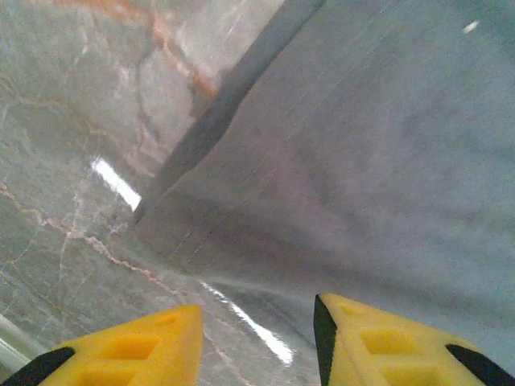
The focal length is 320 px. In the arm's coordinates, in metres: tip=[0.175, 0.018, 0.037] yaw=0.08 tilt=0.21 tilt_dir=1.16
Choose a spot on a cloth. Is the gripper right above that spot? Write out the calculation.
Cloth: at (362, 153)
Going straight down, the gripper lands at: (250, 262)
Error right in the image ≈ 0.042 m
Error up in the image ≈ 0.042 m
Image right, in the arm's axes = (cos(yaw), sin(yaw)) = (cos(0.08), sin(0.08)) = (0.997, 0.080)
Image up, in the arm's axes = (-sin(yaw), cos(yaw)) = (-0.080, 0.997)
Move = error right × image right + error up × image up = 0.042 × (0.997, 0.080) + 0.042 × (-0.080, 0.997) = (0.039, 0.045) m
Goal = tip + move = (0.175, 0.018) + (0.039, 0.045) = (0.214, 0.063) m
Length of the move = √(0.039² + 0.045²) = 0.060 m
Lined up (within 0.02 m)? 0.060 ≥ 0.02, so no
